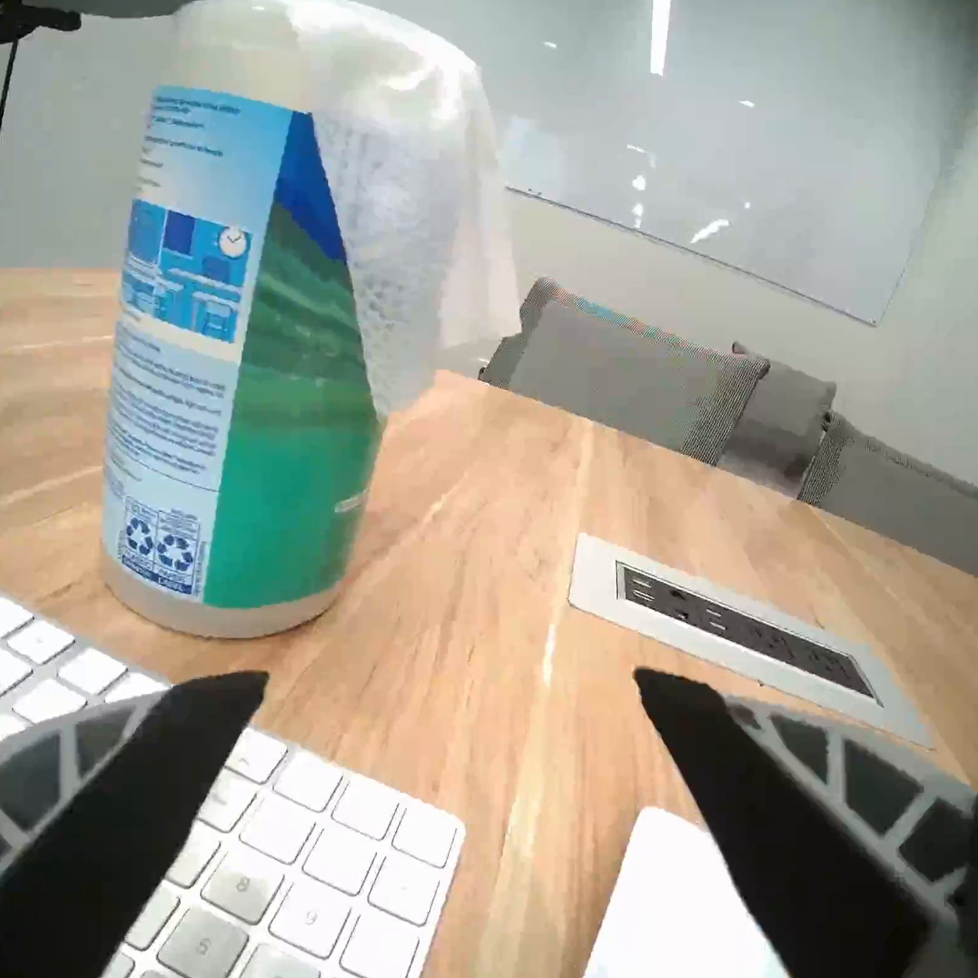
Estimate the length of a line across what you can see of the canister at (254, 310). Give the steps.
Actual size ~ 20.4 cm
Edges: (226, 636), (281, 12)
Apparent size = sqrt((281 - 226)**2 + (636 - 12)**2) = 626 px
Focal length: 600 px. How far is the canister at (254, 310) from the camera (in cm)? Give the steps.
Distance from the camera = focal length * actual size / apparent size = 600 * 20.4 / 626 = 19.6 cm
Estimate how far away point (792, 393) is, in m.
2.242
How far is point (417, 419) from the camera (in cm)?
60.2
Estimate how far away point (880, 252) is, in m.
2.079
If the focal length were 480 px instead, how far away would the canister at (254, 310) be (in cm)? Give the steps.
Distance from the camera = focal length * actual size / apparent size = 480 * 20.4 / 626 = 15.6 cm
